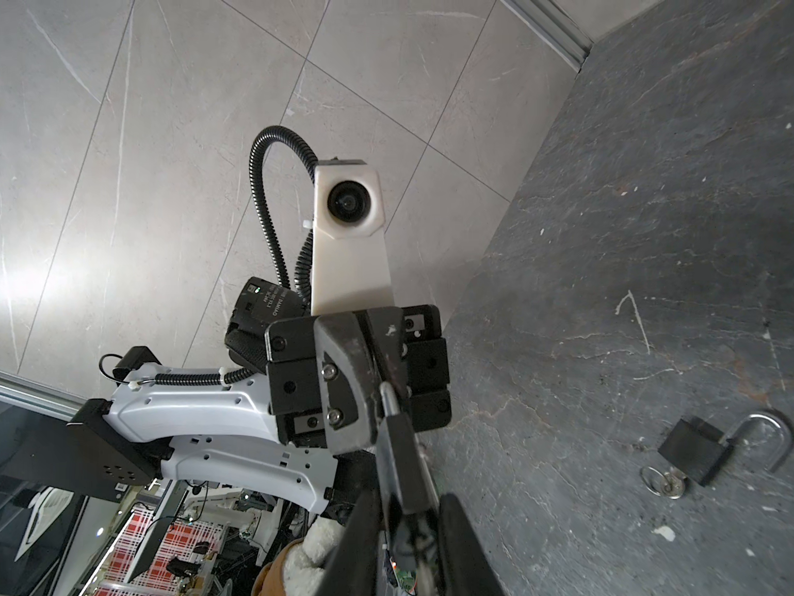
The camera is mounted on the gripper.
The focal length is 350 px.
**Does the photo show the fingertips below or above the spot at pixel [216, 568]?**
above

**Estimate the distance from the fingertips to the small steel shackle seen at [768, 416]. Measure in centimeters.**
24.7

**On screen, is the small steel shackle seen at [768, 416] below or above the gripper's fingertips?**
above

